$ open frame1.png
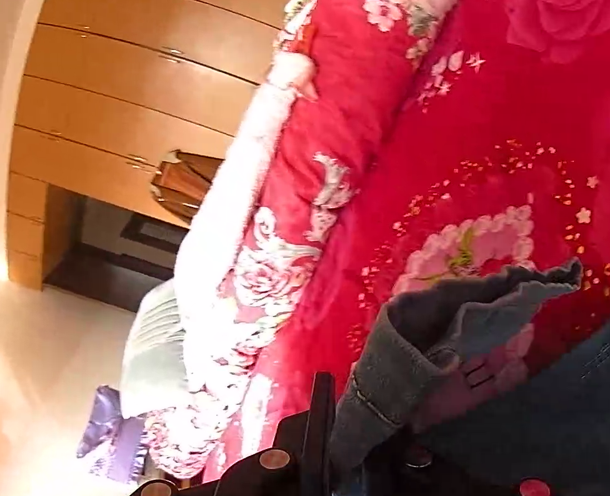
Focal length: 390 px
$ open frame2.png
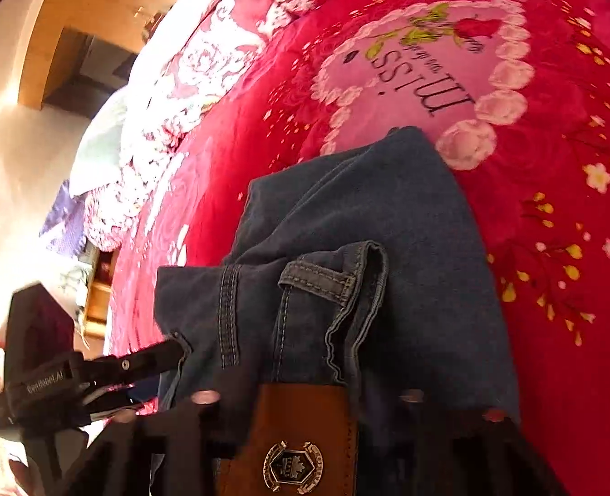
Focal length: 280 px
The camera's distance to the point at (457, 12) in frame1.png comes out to 19.8 inches.
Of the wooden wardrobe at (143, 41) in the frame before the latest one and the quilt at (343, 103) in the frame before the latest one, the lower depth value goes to the quilt.
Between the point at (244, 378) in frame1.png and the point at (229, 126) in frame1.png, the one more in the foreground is the point at (244, 378) in frame1.png.
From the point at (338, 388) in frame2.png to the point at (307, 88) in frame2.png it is 10.5 inches.
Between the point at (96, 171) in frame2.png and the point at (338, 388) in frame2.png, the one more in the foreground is the point at (338, 388) in frame2.png.
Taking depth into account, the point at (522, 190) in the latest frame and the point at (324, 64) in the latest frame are 9.5 inches apart.
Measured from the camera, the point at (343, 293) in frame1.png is 22.4 inches away.
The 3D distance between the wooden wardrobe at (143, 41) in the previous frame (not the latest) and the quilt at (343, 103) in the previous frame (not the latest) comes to 87.0 inches.
